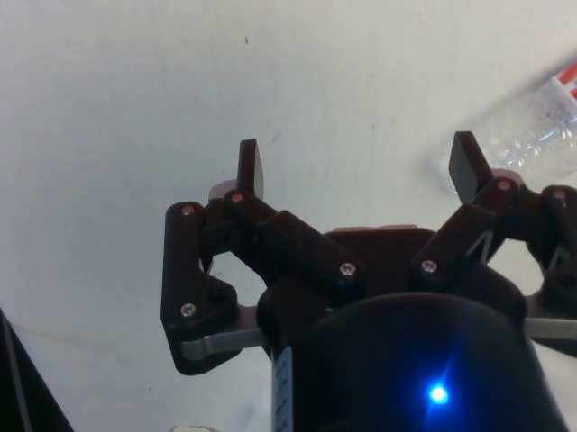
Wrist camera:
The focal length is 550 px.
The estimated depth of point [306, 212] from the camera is 508mm.
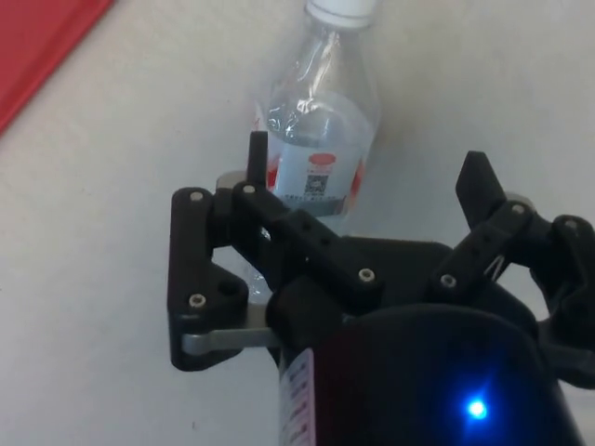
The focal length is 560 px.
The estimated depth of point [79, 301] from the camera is 444mm.
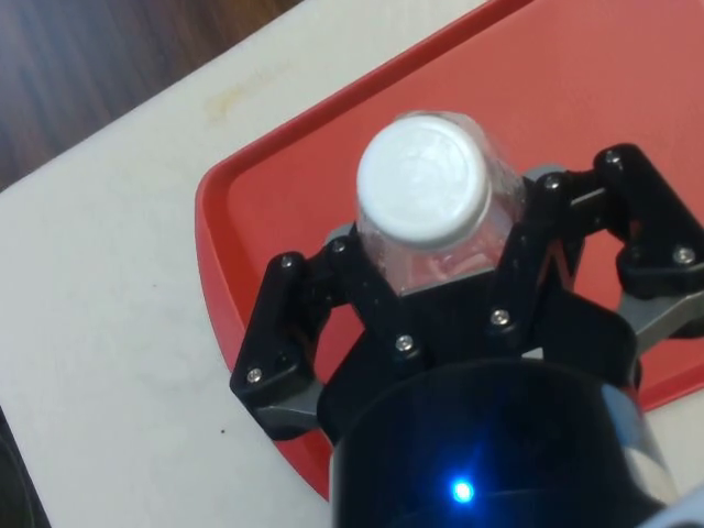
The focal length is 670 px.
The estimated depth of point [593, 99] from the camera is 408mm.
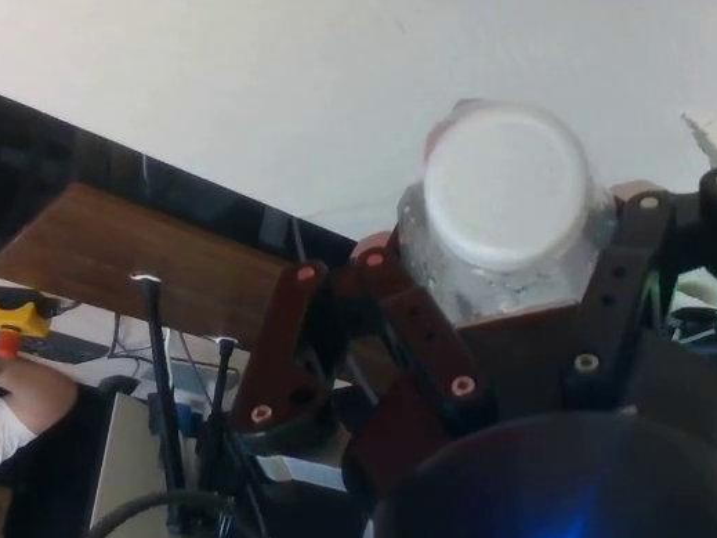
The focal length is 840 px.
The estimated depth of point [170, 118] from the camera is 700mm.
